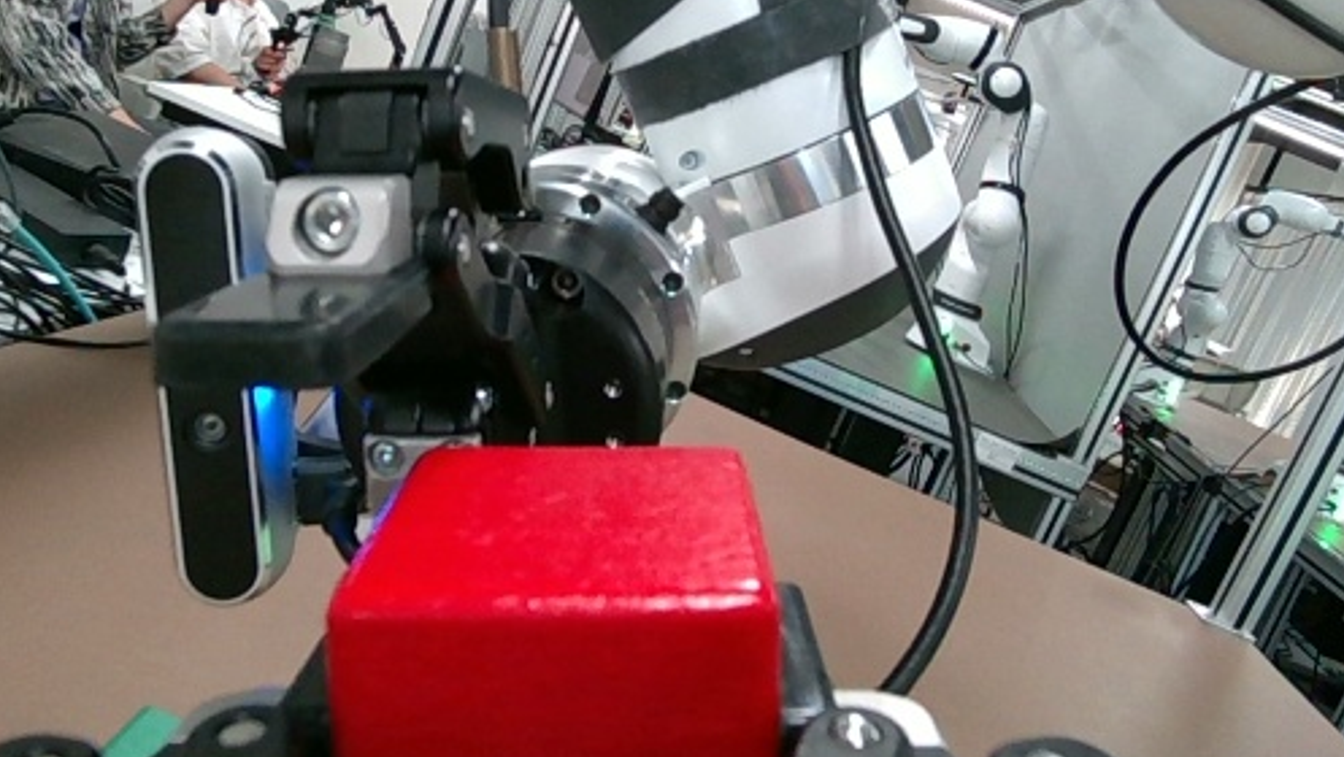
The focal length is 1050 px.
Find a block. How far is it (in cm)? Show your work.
Position in the image: (553, 661)
Endpoints: (328, 662), (782, 662)
Span in the image = 782 − 328 = 454 px
Actual span ≈ 4.9 cm
Distance = focal length × actual span / span in the image = 1050 × 4.9 / 454 = 11.3 cm
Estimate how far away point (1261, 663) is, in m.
1.191
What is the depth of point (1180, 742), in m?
0.884
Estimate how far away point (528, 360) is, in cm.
23.9
